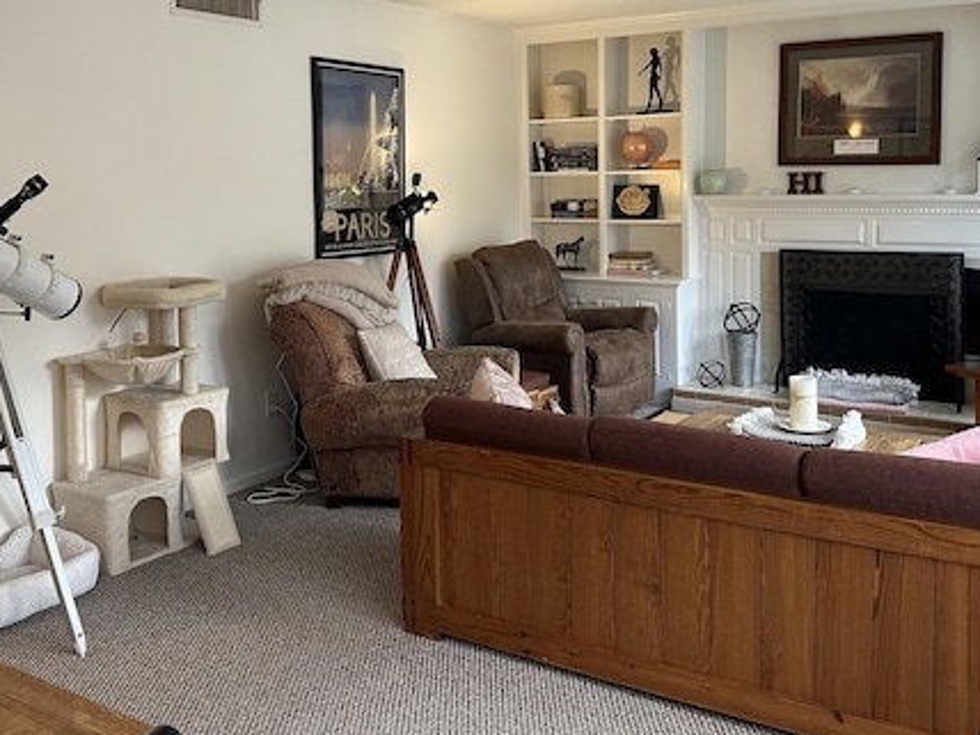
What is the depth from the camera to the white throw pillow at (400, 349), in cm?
471.1
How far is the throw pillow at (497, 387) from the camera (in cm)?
339.8
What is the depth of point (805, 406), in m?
3.82
